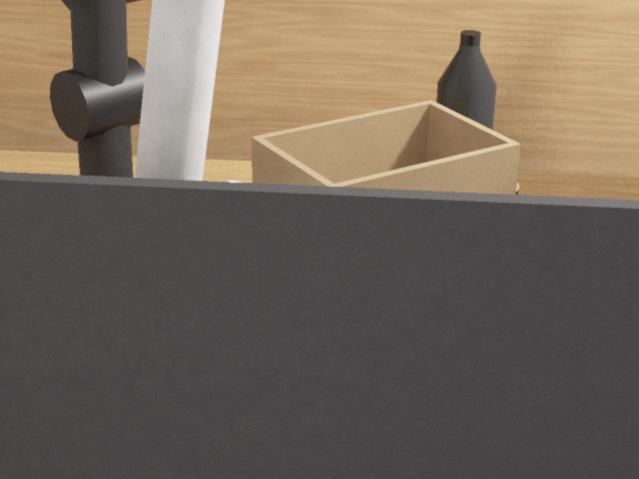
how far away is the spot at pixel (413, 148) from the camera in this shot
1.82 m
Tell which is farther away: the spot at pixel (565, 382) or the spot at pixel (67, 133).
the spot at pixel (67, 133)
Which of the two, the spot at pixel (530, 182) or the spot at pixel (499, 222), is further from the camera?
the spot at pixel (530, 182)
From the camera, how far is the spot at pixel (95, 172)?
1.90 m
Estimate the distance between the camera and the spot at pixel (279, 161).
1.62 m
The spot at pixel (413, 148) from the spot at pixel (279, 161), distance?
0.28 m
